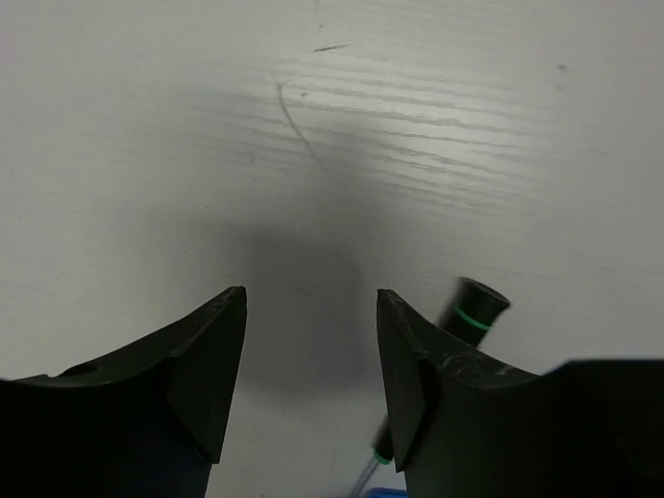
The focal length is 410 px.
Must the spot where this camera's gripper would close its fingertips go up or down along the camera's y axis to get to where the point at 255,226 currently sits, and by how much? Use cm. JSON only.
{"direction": "up", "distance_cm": 2.8}

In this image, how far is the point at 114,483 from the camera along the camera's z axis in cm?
6.5

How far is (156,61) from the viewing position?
16.5cm

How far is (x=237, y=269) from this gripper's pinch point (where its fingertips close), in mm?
50

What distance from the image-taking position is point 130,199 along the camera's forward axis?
0.591 feet

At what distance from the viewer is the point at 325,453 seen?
0.207 meters

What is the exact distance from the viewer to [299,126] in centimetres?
16.8

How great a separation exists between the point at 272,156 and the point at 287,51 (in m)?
0.041

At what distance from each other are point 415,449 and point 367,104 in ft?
0.423

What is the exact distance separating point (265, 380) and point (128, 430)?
0.459 ft

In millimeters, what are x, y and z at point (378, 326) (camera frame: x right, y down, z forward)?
(18, 25, 139)

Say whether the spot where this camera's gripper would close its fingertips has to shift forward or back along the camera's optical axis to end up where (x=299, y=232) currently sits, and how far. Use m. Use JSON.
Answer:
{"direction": "forward", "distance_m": 0.030}

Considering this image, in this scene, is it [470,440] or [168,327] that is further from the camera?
[168,327]

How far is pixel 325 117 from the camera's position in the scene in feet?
0.545

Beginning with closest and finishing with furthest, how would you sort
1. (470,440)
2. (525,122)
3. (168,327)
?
(470,440) < (168,327) < (525,122)

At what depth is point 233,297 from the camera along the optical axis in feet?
0.434

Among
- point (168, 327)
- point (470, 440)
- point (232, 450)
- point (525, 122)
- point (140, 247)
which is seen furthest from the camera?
point (232, 450)

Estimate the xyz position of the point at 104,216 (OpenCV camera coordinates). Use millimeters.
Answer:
(-99, -17, 183)

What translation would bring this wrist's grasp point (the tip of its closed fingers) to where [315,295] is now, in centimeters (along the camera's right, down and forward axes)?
(0.2, 0.2, 3.7)

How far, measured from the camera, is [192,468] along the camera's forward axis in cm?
9.2

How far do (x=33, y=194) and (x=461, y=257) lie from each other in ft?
0.634

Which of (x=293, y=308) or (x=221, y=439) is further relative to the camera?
(x=293, y=308)

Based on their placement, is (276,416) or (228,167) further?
(276,416)

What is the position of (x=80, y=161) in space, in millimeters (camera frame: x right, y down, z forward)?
(-107, -40, 177)

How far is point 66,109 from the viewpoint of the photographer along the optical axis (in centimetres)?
17.2

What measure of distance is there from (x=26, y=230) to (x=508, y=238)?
0.218m

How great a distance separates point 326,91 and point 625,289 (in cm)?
15.5
